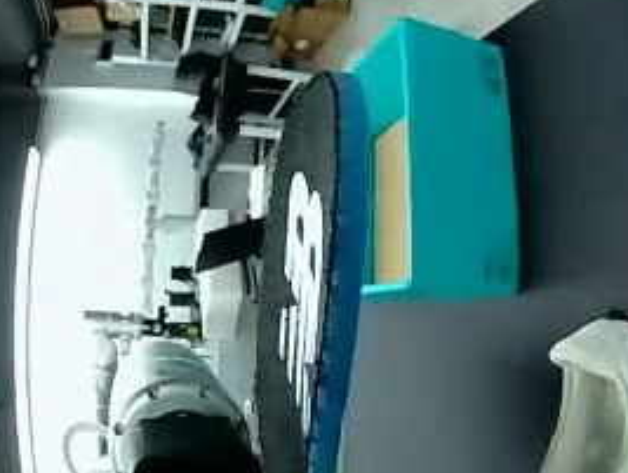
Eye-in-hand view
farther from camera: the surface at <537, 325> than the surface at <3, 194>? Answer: no
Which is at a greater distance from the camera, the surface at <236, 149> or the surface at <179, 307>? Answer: It's the surface at <236, 149>.
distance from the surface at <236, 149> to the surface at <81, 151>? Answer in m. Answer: I'd say 1.59 m.
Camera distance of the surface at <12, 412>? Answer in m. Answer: Approximately 4.03 m.
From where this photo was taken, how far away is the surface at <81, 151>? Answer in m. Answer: 4.56 m from the camera.
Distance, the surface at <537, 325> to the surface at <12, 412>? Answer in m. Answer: Looks like 5.07 m.
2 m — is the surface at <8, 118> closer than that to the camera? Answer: no
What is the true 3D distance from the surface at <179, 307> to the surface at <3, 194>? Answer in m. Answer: I'd say 2.34 m.
